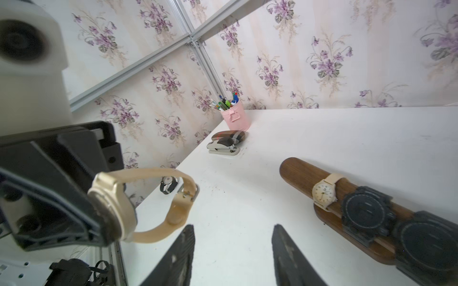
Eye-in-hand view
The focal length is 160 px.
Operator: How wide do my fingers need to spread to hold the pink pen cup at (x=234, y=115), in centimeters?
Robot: Around 8.2 cm across.
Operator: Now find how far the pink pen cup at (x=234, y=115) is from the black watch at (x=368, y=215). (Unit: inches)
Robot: 19.2 in
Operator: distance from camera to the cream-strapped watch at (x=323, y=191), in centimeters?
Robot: Roughly 24.7 cm from the viewpoint.
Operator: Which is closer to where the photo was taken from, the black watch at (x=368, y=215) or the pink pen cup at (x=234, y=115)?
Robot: The black watch sits closer.
